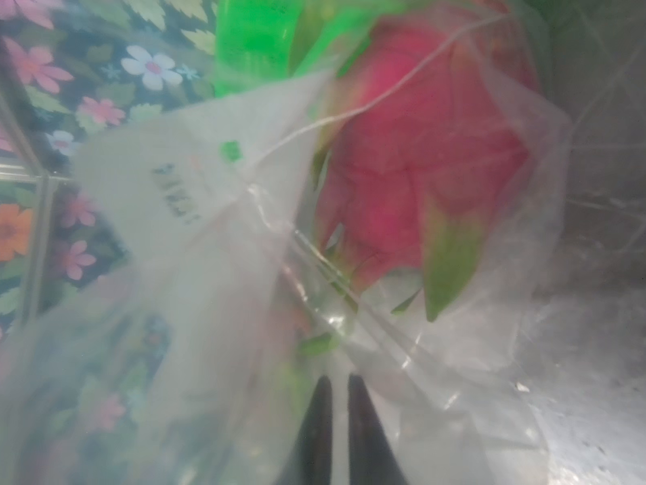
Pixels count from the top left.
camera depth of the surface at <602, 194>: 0.12 m
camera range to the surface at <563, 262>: 0.13 m
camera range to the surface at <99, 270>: 0.66 m
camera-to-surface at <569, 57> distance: 0.13 m
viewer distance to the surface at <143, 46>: 0.44 m
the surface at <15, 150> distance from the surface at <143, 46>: 0.36 m
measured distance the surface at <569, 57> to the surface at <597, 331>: 0.12 m
